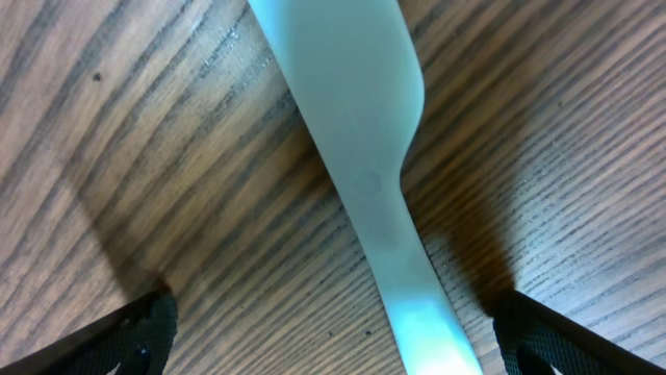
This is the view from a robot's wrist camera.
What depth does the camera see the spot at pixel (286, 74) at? Around 6cm.
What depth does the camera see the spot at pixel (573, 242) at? Around 9cm.
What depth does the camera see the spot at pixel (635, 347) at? Around 11cm.
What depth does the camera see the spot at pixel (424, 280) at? Around 9cm.
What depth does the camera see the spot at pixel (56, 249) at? Around 9cm.
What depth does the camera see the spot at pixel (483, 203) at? Around 8cm.
